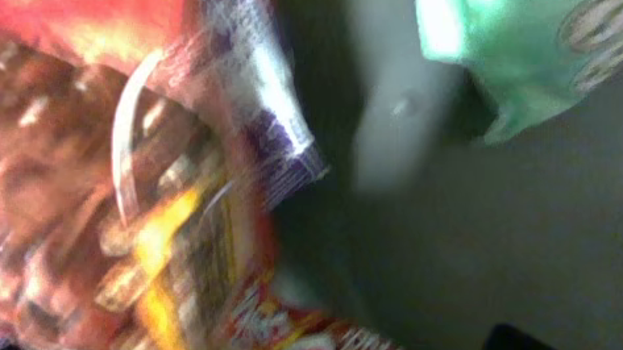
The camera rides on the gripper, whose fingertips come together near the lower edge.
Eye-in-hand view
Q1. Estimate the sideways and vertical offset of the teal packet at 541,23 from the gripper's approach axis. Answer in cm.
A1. right by 4.7 centimetres; up by 6.7 centimetres

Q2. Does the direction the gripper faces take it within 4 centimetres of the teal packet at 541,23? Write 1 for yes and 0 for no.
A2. 0

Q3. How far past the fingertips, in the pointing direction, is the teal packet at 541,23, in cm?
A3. around 0.9 centimetres

